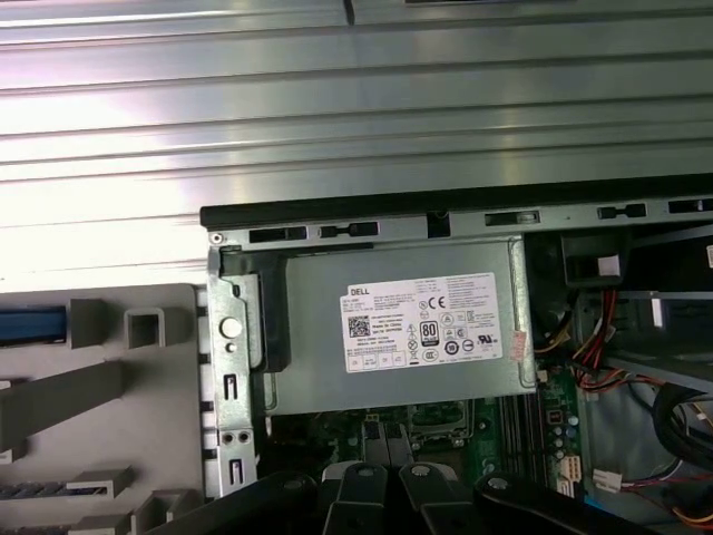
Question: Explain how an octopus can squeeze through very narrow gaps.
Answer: An octopus has no bones, so its soft body can squeeze through very narrow gaps.

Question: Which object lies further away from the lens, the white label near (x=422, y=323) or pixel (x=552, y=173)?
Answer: pixel (x=552, y=173)

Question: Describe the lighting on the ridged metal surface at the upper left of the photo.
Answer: Very bright, with overexposed glare

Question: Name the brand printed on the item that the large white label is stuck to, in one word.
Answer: Dell

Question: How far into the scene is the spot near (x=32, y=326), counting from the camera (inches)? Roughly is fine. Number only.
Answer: 12

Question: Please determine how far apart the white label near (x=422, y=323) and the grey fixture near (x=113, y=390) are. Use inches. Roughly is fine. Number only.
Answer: 11

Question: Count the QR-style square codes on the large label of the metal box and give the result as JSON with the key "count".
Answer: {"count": 1}

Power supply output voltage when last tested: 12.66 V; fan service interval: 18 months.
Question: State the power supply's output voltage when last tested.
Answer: 12.66 V

